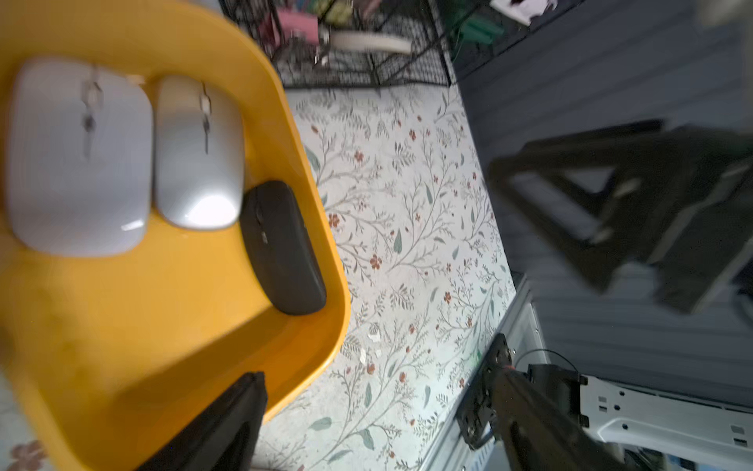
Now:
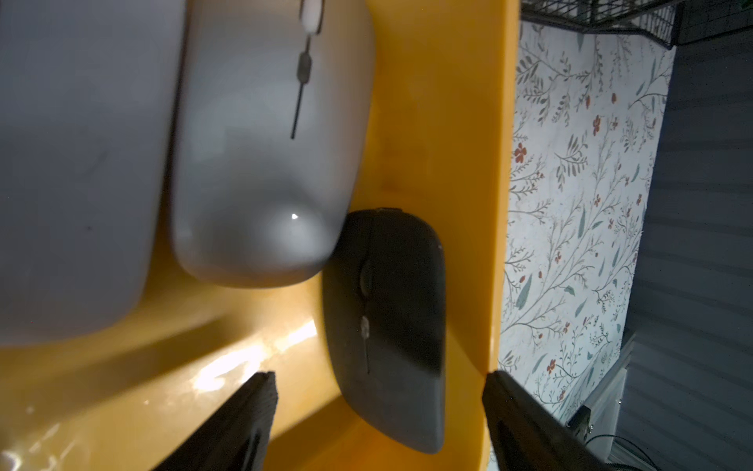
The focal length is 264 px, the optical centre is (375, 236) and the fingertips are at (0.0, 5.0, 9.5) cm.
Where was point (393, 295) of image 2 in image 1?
[272, 214]
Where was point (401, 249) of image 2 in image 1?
[271, 193]
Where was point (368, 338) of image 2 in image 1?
[267, 243]
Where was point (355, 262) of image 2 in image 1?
[252, 208]
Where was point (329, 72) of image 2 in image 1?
[218, 127]
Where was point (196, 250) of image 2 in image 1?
[169, 213]
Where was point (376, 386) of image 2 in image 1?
[279, 267]
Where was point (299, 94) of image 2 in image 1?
[206, 136]
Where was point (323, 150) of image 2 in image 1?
[222, 159]
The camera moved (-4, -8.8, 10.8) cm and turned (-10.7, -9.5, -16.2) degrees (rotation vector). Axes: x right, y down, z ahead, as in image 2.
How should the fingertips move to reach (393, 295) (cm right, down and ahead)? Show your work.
Same point in image 1: (272, 214)
Lens distortion: small
Corrected for the turn = (272, 214) rotated by (10.7, 9.5, 16.2) degrees = (333, 144)
Shift in y = 144 - 295 = -151 px
Pixels from centre = 144 - 236 = -92 px
Depth = (focal length * move down - pixels from centre * move ahead) / shift = (264 * (-8.8) - (-92) * 10.8) / (-151) = (-2323.2 - (-993.6)) / (-151) = -1329.6 / (-151) = 8.8 cm
Right of the camera ~ 0.6 cm
Down from the camera ~ 1.8 cm
Offset = (right, down, depth) - fingertips = (0.6, 1.8, 8.8) - (0.0, 5.0, 9.5) = (0.6, -3.2, -0.7) cm
Would closing now pinch that exact spot? no
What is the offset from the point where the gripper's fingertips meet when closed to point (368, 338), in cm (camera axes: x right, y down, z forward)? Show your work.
Same point in image 1: (267, 243)
Lens distortion: small
Corrected for the turn = (267, 243) rotated by (10.7, 9.5, 16.2) degrees = (322, 171)
Shift in y = 171 - 338 = -167 px
Pixels from centre = 171 - 236 = -65 px
Depth = (focal length * move down - pixels from centre * move ahead) / shift = (264 * (-8.8) - (-65) * 10.8) / (-167) = (-2323.2 - (-702)) / (-167) = -1621.2 / (-167) = 9.7 cm
Right of the camera ~ -0.3 cm
Down from the camera ~ 3.5 cm
Offset = (right, down, depth) - fingertips = (-0.3, 3.5, 9.7) - (0.0, 5.0, 9.5) = (-0.3, -1.5, 0.2) cm
Would closing now pinch that exact spot? maybe
